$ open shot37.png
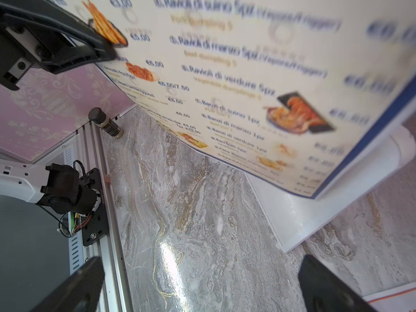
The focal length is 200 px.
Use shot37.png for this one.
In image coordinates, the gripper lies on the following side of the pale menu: left.
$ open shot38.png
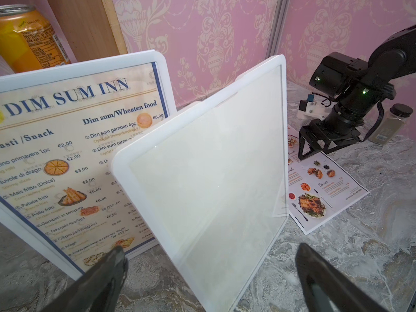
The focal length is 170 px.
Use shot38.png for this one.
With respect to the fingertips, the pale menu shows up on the left side of the frame.
